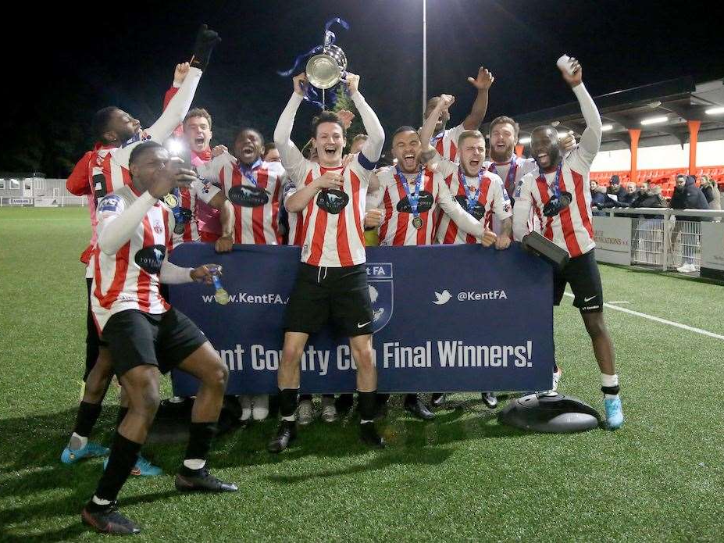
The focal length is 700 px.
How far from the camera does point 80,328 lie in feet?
26.2

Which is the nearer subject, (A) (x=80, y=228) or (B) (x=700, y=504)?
(B) (x=700, y=504)

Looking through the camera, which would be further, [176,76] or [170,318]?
[176,76]

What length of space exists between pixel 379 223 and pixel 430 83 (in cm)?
5723

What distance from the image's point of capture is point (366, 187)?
4.46m

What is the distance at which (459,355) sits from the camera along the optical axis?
4.84 m

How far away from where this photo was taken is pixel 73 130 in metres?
74.6

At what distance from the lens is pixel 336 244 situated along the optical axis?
435 centimetres

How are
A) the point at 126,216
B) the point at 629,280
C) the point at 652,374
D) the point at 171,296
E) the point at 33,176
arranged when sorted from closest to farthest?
1. the point at 126,216
2. the point at 171,296
3. the point at 652,374
4. the point at 629,280
5. the point at 33,176

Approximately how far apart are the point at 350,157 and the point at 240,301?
123 centimetres

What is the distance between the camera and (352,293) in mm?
4363

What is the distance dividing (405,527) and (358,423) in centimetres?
166

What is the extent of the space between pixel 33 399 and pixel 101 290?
2.36m

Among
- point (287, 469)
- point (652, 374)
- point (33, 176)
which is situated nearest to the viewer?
point (287, 469)

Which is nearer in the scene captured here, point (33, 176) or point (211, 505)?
point (211, 505)

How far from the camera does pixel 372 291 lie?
4762 millimetres

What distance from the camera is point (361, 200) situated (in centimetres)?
443

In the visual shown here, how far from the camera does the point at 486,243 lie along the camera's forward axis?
185 inches

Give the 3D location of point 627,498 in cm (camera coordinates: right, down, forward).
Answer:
(132, 113, 348)

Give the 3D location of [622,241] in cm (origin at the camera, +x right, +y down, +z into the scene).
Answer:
(528, -60, 1418)

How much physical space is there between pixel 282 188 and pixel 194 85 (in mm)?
1282

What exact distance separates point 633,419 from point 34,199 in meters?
58.0

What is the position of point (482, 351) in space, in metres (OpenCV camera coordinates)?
(0.83, 0.55, 4.84)
